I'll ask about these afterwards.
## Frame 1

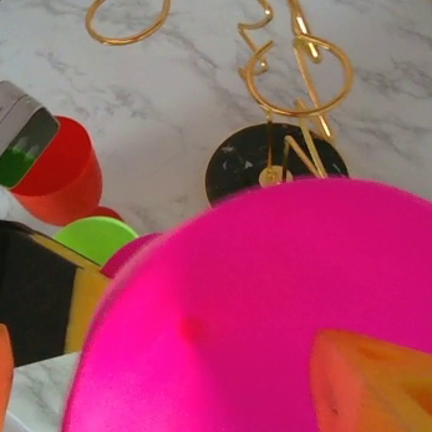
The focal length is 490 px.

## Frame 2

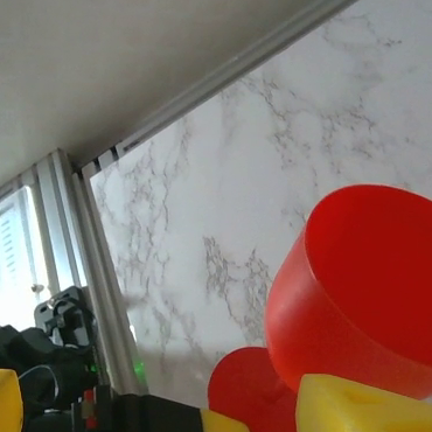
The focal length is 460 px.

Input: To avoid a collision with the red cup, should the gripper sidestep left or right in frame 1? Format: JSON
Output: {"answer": "right"}
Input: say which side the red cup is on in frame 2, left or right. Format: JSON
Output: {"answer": "right"}
